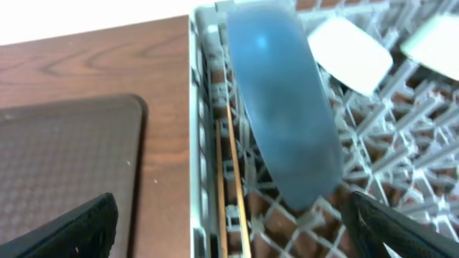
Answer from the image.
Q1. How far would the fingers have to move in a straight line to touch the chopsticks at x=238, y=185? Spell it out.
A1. Twenty-one centimetres

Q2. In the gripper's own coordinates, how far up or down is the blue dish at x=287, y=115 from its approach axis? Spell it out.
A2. Two centimetres up

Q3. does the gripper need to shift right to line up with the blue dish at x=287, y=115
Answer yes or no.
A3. Yes

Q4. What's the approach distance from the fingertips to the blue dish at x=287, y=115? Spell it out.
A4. Six centimetres

